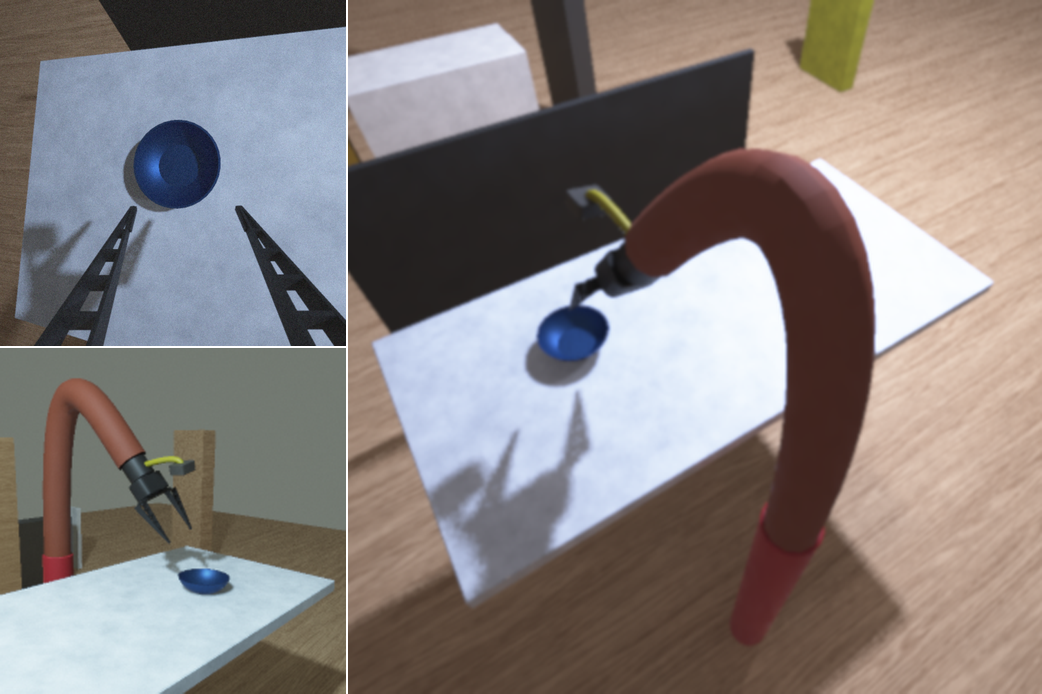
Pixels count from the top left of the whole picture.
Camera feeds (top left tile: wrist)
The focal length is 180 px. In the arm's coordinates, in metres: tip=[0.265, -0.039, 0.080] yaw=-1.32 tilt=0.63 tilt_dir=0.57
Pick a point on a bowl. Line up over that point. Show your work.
Bowl: pixel (177, 164)
Going straight down, the gripper lands at: (197, 197)
Error right in the image ≈ -0.035 m
Error up in the image ≈ 0.052 m
Image right, in the arm's axes = (cos(yaw), sin(yaw)) = (cos(-1.32), sin(-1.32)) = (0.248, -0.969)
Image up, in the arm's axes = (-sin(yaw), cos(yaw)) = (0.969, 0.248)
Move = error right · image right + error up · image up = -0.035 · (0.248, -0.969) + 0.052 · (0.969, 0.248) = (0.042, 0.047) m
Target = tip + move = (0.265, -0.039) + (0.042, 0.047) = (0.307, 0.008) m
Distance to move = √(0.042² + 0.047²) = 0.063 m
Lined up already (within 0.02 m)? 0.063 ≥ 0.02, so no
